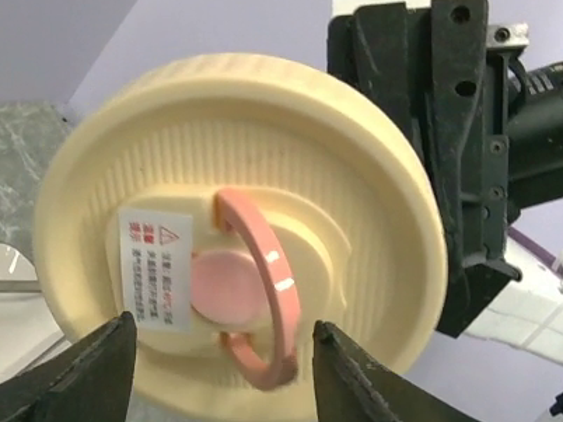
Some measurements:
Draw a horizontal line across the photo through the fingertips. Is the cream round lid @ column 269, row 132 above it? Yes.
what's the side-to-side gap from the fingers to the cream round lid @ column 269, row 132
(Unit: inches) Probably 0.5 in right.
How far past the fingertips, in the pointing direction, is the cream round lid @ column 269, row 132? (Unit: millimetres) 26 mm ahead.
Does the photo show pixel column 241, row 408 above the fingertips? No.
